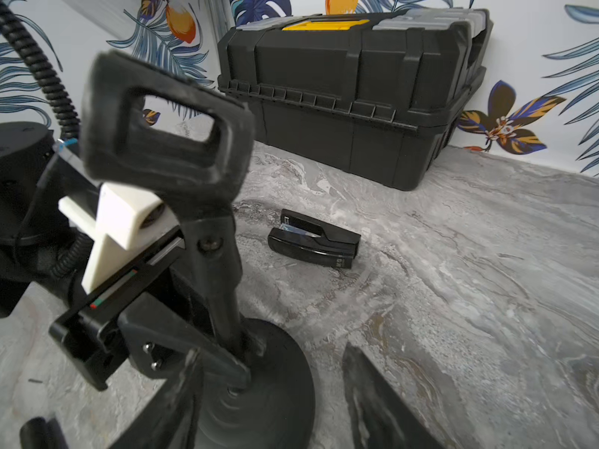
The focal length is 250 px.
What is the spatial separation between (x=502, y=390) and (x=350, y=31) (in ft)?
1.25

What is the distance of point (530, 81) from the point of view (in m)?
0.40

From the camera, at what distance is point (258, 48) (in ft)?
1.32

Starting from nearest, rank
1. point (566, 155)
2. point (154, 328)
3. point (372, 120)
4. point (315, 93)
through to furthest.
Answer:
point (154, 328) < point (372, 120) < point (315, 93) < point (566, 155)

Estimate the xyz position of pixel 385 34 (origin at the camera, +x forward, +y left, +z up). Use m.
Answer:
(0.303, -0.099, 0.208)

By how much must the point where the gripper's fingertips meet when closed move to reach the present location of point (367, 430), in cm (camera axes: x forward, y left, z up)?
(-1.3, -3.0, -1.2)

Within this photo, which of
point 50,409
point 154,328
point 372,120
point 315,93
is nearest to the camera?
point 154,328

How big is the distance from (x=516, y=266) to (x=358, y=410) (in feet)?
0.97

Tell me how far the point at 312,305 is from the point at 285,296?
0.098ft

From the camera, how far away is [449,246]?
1.038ft

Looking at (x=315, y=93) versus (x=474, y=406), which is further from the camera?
(x=315, y=93)

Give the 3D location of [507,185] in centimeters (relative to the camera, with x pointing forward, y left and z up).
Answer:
(39.2, -29.7, 5.3)

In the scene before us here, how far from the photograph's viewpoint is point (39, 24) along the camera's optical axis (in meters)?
0.43

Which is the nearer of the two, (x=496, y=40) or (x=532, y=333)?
(x=532, y=333)

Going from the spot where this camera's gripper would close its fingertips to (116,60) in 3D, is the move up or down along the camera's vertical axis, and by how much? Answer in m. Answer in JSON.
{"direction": "up", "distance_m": 0.089}

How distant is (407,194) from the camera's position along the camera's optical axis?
0.39m

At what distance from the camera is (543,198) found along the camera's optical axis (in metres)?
0.37

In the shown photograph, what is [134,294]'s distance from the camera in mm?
141

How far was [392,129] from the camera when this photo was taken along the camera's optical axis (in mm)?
335

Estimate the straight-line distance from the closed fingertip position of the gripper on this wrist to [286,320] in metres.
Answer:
0.16

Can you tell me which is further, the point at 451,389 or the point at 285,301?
the point at 285,301

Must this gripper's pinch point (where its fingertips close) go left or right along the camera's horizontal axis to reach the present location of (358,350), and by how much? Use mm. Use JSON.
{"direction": "right", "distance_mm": 30}

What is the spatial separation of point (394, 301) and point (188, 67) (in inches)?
29.68

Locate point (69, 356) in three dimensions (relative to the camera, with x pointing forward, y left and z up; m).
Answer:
(0.129, 0.128, -0.069)

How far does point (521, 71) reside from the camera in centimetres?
40.0

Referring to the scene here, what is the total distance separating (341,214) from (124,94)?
0.32m

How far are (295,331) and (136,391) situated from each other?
148mm
